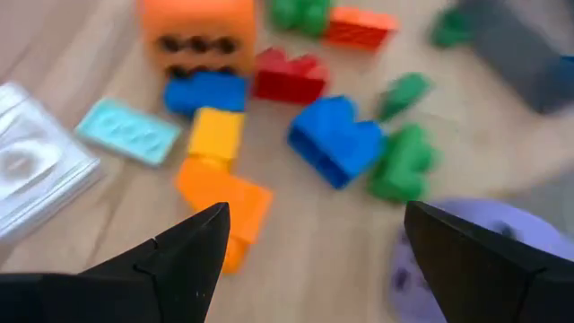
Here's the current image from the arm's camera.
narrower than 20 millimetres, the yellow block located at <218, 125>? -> no
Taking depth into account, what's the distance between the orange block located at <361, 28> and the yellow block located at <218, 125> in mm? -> 182
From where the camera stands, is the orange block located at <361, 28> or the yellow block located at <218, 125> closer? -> yellow block
